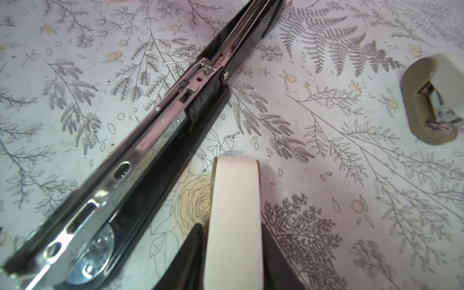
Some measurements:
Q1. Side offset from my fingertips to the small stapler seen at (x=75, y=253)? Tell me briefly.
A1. Just about 6.7 cm to the left.

